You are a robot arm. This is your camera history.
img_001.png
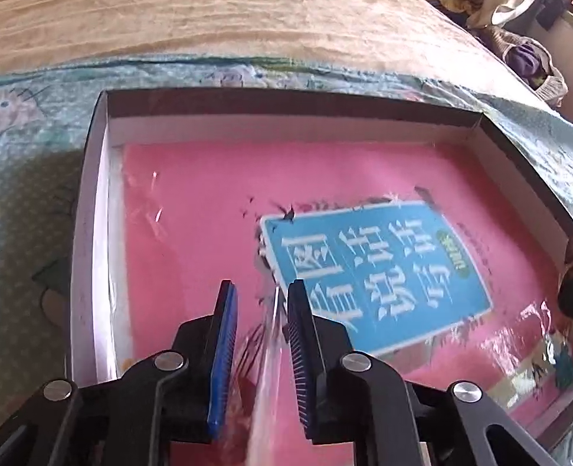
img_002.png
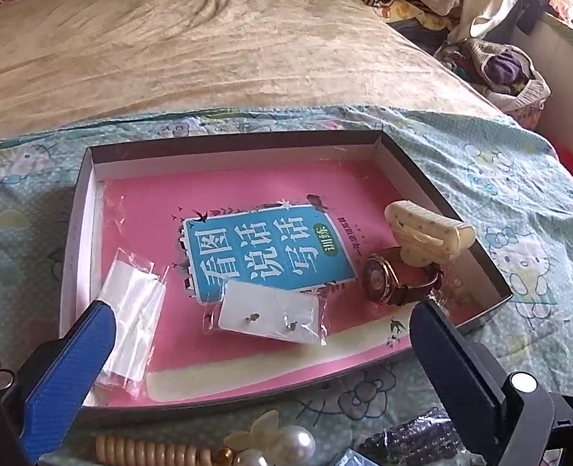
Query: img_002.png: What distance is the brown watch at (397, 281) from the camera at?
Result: 23.7 centimeters.
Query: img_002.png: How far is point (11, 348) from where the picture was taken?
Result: 18.0 centimeters.
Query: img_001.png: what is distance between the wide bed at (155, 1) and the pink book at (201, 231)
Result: 33.5 centimeters.
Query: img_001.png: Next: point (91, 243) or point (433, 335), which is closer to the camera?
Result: Point (91, 243).
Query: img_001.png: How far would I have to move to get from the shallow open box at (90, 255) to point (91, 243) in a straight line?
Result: 0.6 centimeters.
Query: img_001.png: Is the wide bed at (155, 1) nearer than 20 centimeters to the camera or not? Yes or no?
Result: No.
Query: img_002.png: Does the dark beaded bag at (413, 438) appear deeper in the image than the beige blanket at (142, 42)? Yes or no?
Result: No.
